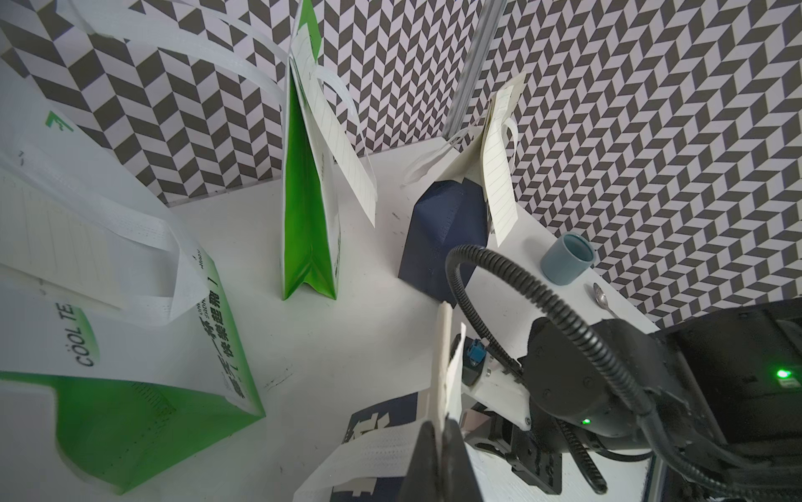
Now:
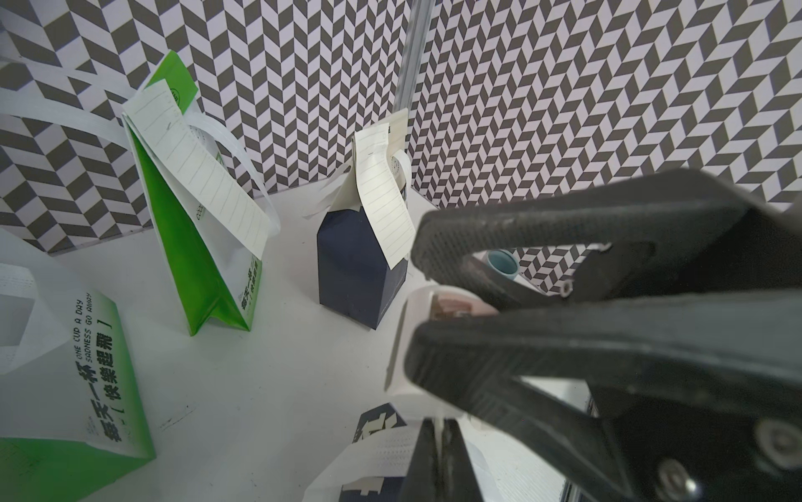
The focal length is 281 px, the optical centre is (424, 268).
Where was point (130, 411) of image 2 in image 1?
[241, 369]
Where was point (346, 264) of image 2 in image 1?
[442, 238]
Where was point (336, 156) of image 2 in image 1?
[401, 126]
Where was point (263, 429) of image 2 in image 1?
[358, 398]
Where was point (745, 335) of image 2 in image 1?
out of view
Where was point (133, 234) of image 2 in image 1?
[218, 194]
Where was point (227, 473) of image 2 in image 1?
[330, 438]
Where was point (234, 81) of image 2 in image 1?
[324, 38]
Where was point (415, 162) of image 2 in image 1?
hidden
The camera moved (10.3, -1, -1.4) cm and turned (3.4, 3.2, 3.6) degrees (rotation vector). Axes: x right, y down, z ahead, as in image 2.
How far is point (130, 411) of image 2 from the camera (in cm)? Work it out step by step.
Same point in image 1: (241, 369)
Lens distortion: small, but non-square pixels can throw off triangulation
Estimated depth ≈ 28.3 cm
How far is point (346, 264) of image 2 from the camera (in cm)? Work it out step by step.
Same point in image 1: (442, 238)
Lens distortion: small
Corrected for the turn = (442, 238) rotated by (-3.4, -3.2, -3.6) degrees = (425, 254)
Parallax in x = 425 - 346 = 79 px
Pixels from centre = 425 - 424 = 1 px
Depth = (focal length * move right - pixels from centre * move ahead) / parallax = (281 * 10.3 - 1 * (-1.4)) / 79 = (2894.3 - (-1.4)) / 79 = 2895.7 / 79 = 36.7 cm
